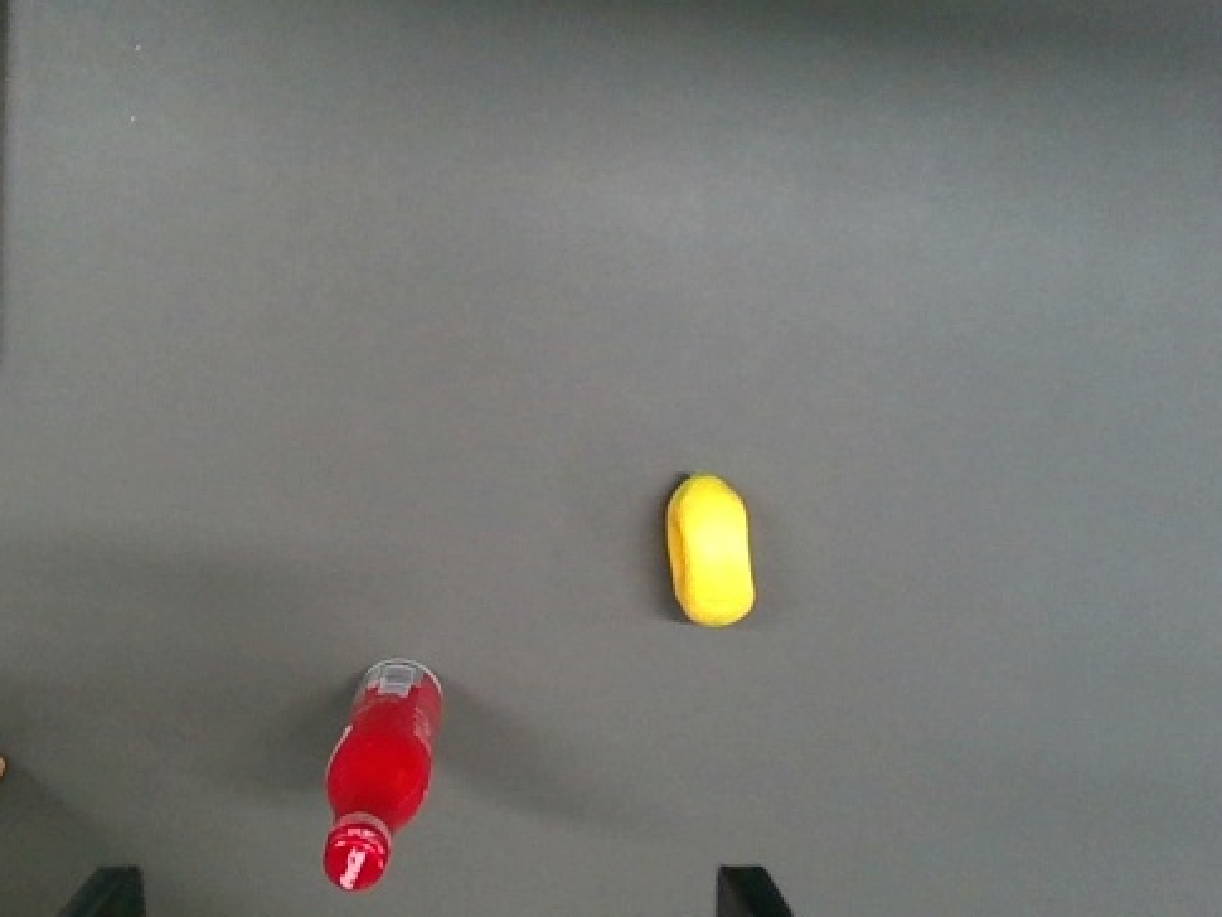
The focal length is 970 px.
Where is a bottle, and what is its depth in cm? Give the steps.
Position in the image: (381, 759)
Endpoints: (330, 760), (428, 792)
Apparent size = √((428 − 330)² + (792 − 760)²) = 103 px
True size ≈ 5.2 cm
Distance = focal length × true size ÷ apparent size = 970 × 5.2 ÷ 103 = 49.0 cm
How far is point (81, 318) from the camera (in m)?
0.55
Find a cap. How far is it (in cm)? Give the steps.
Position in the image: (359, 840)
Endpoints: (357, 814), (357, 890)
Apparent size = 890 − 814 = 76 px
True size ≈ 3.3 cm
Distance = focal length × true size ÷ apparent size = 970 × 3.3 ÷ 76 = 42.1 cm
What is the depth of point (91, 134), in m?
0.52
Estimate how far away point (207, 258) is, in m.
0.54
